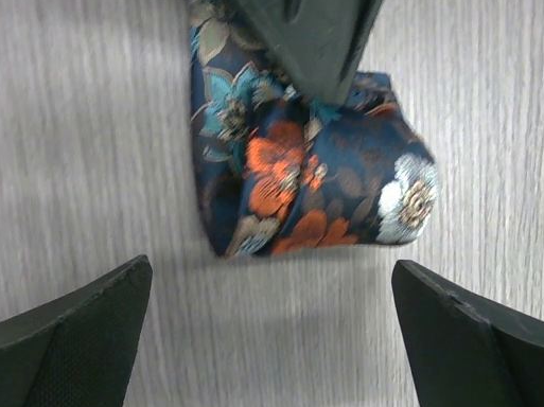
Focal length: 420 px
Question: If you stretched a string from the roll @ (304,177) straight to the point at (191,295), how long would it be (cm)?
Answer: 7.0cm

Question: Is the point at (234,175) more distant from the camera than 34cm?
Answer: no

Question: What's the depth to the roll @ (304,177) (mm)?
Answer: 119mm

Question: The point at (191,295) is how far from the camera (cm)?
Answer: 15.8cm

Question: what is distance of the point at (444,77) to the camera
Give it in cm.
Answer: 15.9cm

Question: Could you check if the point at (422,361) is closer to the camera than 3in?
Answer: no

